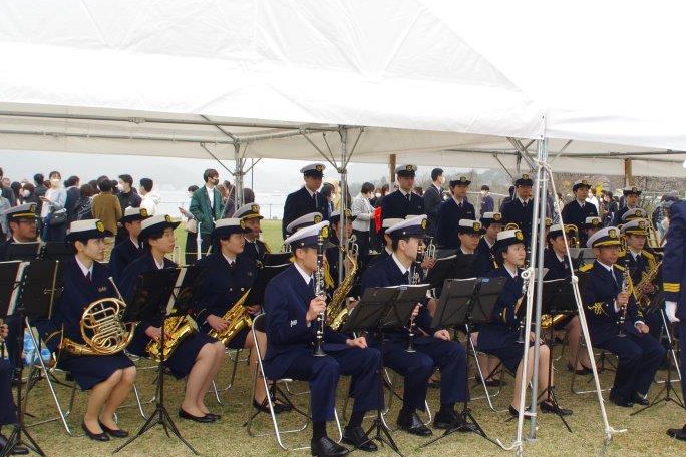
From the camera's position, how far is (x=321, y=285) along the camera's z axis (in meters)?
6.69

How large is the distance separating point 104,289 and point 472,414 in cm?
330

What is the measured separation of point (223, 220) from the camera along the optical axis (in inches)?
315

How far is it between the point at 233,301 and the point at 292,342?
1382mm

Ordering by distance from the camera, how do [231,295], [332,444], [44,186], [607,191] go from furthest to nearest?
[607,191]
[44,186]
[231,295]
[332,444]

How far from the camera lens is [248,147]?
1254 cm

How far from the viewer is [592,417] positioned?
7.48 metres

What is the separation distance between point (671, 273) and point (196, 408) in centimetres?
421

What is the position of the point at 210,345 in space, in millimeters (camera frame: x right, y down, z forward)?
(-1095, 983, 7214)

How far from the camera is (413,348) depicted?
279 inches

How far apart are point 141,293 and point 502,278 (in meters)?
2.92

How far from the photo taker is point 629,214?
52.1ft

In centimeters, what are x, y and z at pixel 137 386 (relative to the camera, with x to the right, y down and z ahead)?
(-205, 161, 883)

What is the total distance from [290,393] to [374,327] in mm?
2184

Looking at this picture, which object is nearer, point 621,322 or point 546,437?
point 546,437

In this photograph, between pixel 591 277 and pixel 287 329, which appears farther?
pixel 591 277

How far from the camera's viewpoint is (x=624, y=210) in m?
17.5

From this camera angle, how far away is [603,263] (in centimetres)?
815

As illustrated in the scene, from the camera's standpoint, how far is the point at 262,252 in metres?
8.96

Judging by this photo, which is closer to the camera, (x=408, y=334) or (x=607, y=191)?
(x=408, y=334)

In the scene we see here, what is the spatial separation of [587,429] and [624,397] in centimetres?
113

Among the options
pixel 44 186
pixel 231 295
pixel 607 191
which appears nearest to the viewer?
pixel 231 295

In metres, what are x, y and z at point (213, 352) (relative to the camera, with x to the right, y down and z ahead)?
(-1.07, 1.04, 7.19)
